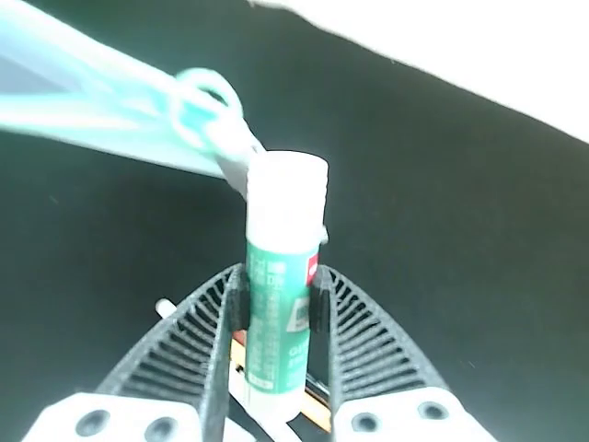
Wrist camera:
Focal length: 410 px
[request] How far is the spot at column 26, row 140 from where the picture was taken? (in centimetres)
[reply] 37.2
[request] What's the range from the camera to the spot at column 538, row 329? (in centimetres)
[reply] 31.6
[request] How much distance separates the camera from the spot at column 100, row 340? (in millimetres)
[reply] 296
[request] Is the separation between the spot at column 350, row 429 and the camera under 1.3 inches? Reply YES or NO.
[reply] NO
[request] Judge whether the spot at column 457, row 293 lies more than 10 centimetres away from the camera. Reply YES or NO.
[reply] YES
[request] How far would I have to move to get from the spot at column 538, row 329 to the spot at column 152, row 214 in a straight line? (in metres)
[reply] 0.318
